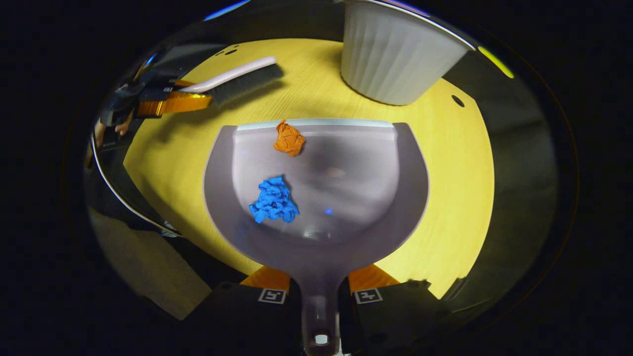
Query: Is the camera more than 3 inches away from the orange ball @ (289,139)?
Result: yep
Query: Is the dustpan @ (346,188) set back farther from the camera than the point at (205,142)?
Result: nope
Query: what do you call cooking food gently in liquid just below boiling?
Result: simmering
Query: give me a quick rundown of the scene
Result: A gripper holds a dustpan with some crumpled scraps in it, over a yellowish tabletop. At the upper left another gripper holds a brush, and a pale bin stands at the top right.
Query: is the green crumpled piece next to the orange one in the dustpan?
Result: There's no green piece; the crumpled piece in there with the orange one is blue.
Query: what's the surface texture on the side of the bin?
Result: vertical ribs
